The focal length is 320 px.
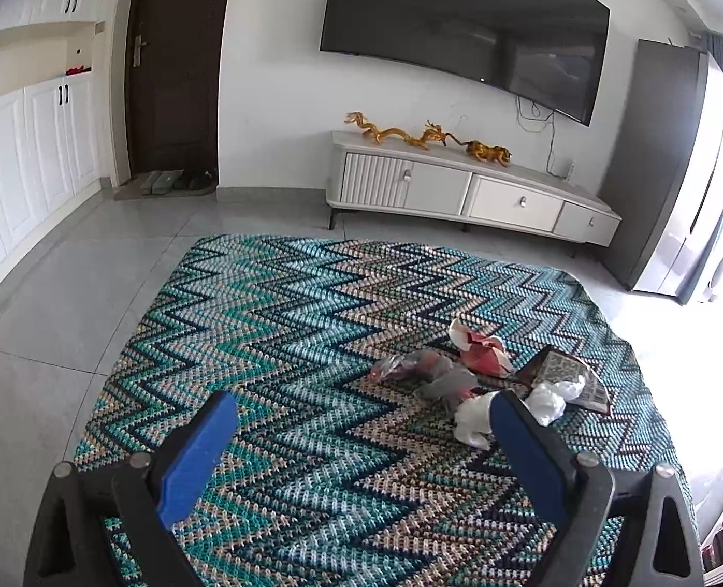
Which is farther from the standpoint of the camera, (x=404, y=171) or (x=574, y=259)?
(x=574, y=259)

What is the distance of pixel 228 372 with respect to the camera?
240 millimetres

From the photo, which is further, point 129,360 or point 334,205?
point 334,205

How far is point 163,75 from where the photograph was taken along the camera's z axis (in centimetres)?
148.0

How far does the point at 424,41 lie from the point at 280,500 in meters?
1.653

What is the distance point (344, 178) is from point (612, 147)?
1887 millimetres

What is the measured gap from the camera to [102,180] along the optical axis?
1662mm

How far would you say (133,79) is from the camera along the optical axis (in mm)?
1433

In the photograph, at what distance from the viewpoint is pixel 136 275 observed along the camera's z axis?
1.044 metres

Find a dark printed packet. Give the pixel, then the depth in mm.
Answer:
(570, 372), 240 mm

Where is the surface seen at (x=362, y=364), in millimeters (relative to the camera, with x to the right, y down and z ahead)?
(1, 61, 267)

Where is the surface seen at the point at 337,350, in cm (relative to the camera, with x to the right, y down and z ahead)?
(-2.1, 5.0, 27.6)

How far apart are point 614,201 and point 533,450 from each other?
7.736 ft

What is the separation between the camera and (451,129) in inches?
56.97

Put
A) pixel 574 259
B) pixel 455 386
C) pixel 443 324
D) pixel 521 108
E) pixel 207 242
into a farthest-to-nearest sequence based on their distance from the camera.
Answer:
pixel 574 259 → pixel 521 108 → pixel 207 242 → pixel 443 324 → pixel 455 386

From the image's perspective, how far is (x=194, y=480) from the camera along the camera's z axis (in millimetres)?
70

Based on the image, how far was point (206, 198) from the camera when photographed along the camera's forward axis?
5.230 feet

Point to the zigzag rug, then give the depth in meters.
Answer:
[291,341], 0.276 meters

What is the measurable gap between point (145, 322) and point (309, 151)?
1.412m
